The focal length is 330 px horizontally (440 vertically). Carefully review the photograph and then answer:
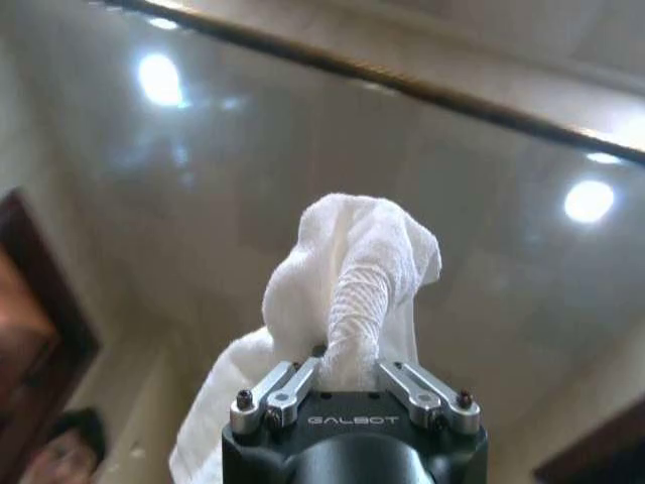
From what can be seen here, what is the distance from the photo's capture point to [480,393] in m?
1.500

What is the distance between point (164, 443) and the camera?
1792 mm

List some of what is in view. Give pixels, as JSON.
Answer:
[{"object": "towel", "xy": [352, 282]}]

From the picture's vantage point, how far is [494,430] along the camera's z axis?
1.673 metres
